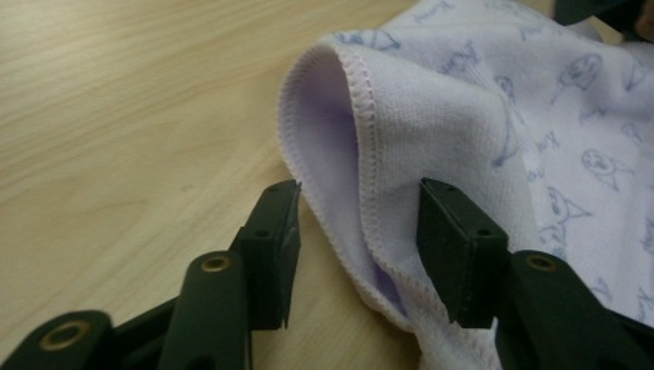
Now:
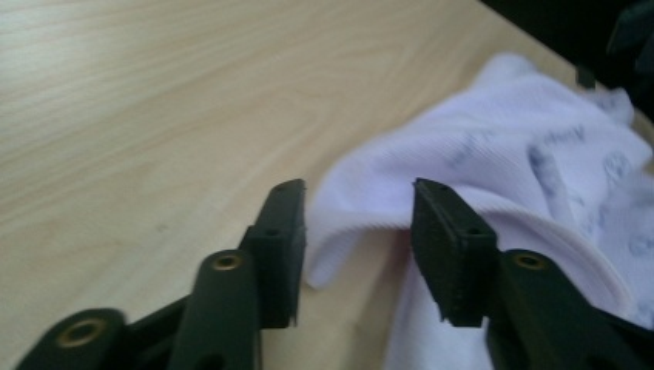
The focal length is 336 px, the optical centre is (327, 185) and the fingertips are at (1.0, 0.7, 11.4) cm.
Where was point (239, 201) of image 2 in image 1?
[268, 161]
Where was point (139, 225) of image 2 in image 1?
[164, 185]
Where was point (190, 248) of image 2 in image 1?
[217, 210]
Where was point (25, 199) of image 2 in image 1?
[45, 155]
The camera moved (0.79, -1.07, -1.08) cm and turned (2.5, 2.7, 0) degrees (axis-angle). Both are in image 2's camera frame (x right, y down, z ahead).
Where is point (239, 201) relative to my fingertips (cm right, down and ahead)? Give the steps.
In image 1: (268, 161)
Lens distortion: small
Corrected for the turn = (268, 161) rotated by (-2.5, -2.7, 0) degrees = (252, 176)
Shift in y = 176 - 201 = -25 px
Pixels from centre = 176 - 185 = -9 px
Depth = (focal length × move down - pixels from centre × move ahead) / shift = (336 × (-1.07) - (-9) × (-1.08)) / (-25) = (-359.52 - 9.72) / (-25) = -369.24 / (-25) = 14.8 cm
Right of the camera = (x - centre x) × depth / focal length = (239 - 327) × 14.8 / 336 = -3.9 cm
Down from the camera = (y - centre y) × depth / focal length = (201 - 185) × 14.8 / 336 = 0.7 cm
From the fingertips = (right, down, depth) - fingertips = (-3.9, 0.7, 14.8) - (1.0, 0.7, 11.4) = (-4.9, 0.0, 3.4) cm
Between the fingers? no
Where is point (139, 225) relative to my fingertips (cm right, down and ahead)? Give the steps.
In image 1: (164, 185)
Lens distortion: small
Corrected for the turn = (164, 185) rotated by (-2.5, -2.7, 0) degrees = (144, 200)
Shift in y = 200 - 225 = -25 px
Pixels from centre = 200 - 185 = 15 px
Depth = (focal length × move down - pixels from centre × move ahead) / shift = (336 × (-1.07) - 15 × (-1.08)) / (-25) = (-359.52 - (-16.2)) / (-25) = -343.32 / (-25) = 13.7 cm
Right of the camera = (x - centre x) × depth / focal length = (139 - 327) × 13.7 / 336 = -7.7 cm
Down from the camera = (y - centre y) × depth / focal length = (225 - 185) × 13.7 / 336 = 1.6 cm
From the fingertips = (right, down, depth) - fingertips = (-7.7, 1.6, 13.7) - (1.0, 0.7, 11.4) = (-8.7, 0.9, 2.3) cm
Between the fingers? no
